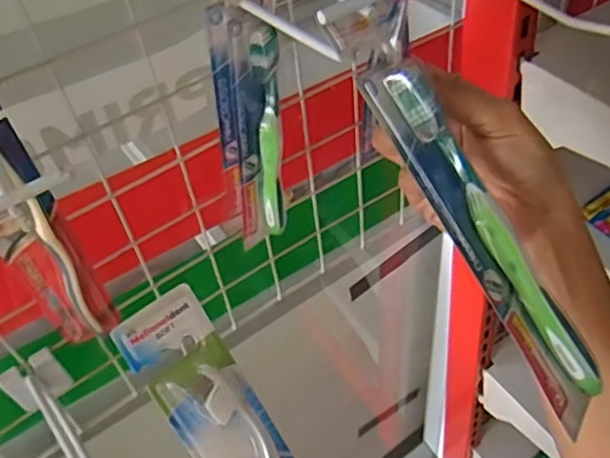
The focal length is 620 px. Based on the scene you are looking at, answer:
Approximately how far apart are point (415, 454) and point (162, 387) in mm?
1316

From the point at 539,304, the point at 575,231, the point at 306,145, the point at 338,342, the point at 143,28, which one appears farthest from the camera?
the point at 338,342

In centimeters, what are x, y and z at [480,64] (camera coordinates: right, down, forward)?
(16.0, -15.0, 54.2)

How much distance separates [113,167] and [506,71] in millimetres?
334

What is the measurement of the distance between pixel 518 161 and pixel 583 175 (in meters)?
0.336

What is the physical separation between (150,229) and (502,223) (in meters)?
0.306

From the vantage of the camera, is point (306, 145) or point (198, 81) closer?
point (198, 81)

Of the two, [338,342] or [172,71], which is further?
[338,342]

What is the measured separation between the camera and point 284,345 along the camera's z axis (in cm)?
151.5

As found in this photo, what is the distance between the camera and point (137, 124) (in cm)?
45.8

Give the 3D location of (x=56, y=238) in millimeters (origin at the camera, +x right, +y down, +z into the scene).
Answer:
(-152, 5, 399)

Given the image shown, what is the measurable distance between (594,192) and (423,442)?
1.032m

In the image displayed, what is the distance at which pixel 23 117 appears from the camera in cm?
40.9

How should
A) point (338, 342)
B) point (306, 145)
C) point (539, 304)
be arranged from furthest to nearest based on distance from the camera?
point (338, 342) → point (306, 145) → point (539, 304)

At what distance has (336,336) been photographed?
1464 millimetres

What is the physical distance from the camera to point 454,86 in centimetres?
29.3

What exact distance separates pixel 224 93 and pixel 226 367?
0.198m

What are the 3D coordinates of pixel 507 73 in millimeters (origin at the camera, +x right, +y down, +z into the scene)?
(179, -137, 523)

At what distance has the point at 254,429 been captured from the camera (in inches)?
12.52

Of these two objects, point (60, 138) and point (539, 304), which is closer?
point (539, 304)

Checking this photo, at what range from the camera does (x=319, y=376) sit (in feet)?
4.995

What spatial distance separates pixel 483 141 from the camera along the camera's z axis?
30.0cm

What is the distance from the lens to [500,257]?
288 mm
